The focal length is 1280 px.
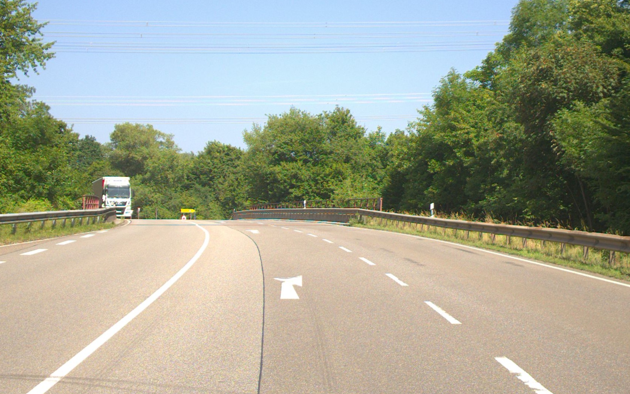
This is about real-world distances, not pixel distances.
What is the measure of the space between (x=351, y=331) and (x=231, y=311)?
2401mm

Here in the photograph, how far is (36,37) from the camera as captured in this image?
6920cm

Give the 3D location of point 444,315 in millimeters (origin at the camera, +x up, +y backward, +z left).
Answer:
(-1418, -15520, -1562)

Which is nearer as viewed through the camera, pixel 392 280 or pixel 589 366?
pixel 589 366

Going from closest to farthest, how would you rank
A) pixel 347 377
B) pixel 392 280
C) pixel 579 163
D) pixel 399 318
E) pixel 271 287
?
pixel 347 377 → pixel 399 318 → pixel 271 287 → pixel 392 280 → pixel 579 163

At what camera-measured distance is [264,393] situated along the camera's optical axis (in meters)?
9.48

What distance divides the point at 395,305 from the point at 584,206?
37567mm

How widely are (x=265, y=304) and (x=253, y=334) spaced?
11.6ft

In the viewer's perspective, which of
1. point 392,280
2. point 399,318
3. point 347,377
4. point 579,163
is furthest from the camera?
point 579,163

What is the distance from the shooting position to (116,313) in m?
15.2

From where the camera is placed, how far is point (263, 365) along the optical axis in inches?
430

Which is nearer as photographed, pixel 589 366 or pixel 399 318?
pixel 589 366

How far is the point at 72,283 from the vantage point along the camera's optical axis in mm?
19787

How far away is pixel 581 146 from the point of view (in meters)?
40.3

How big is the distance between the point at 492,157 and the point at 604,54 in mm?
16752

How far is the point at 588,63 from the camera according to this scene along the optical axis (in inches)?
1750

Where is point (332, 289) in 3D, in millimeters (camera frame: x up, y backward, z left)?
(-1378, -19183, -261)

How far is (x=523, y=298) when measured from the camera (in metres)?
17.9

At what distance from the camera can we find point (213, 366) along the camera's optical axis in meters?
10.9

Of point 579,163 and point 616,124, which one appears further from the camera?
point 579,163

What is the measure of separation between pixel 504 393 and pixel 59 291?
33.6ft

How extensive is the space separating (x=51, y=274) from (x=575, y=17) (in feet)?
146

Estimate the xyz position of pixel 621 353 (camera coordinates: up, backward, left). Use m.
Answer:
(-1.45, -11.99, -2.87)
